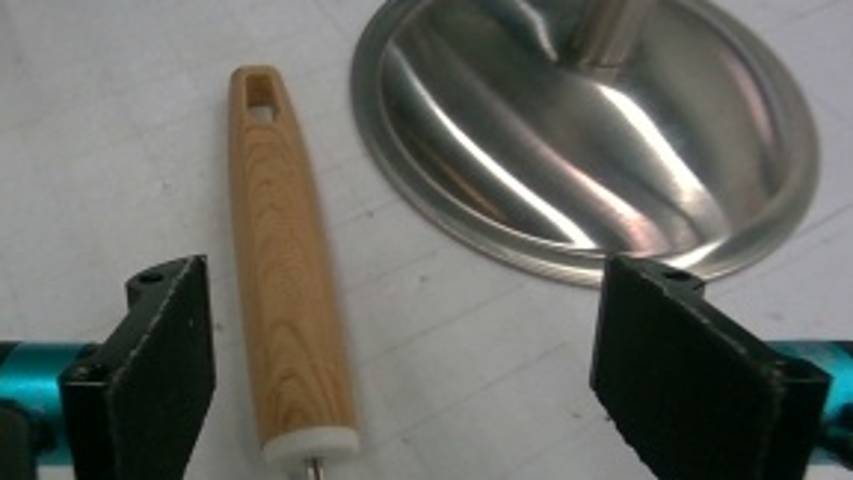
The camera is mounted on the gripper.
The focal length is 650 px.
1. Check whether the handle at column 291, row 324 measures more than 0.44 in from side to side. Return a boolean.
True
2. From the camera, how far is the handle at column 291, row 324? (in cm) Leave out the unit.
14.3
